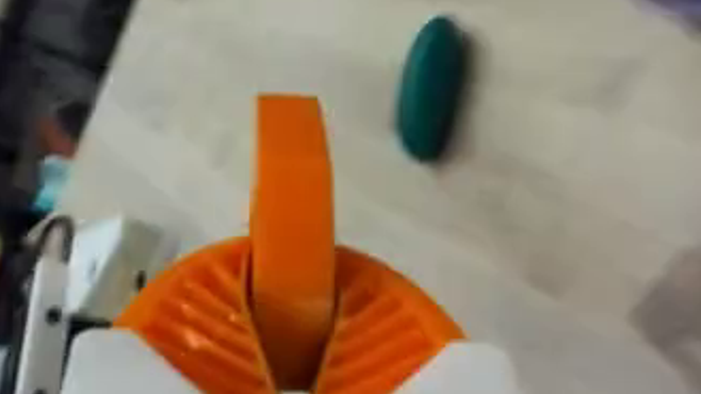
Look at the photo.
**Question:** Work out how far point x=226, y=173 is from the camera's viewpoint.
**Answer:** The camera is 0.652 m from point x=226, y=173.

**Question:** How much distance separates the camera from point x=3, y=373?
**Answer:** Maybe 0.361 m.

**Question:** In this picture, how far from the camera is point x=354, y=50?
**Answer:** Approximately 0.573 m.

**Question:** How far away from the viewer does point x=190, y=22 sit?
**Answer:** 0.799 m or so.

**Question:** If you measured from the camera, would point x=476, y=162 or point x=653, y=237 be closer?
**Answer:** That would be point x=653, y=237.

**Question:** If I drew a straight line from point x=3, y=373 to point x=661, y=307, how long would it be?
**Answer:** Straight line: 0.302 m.

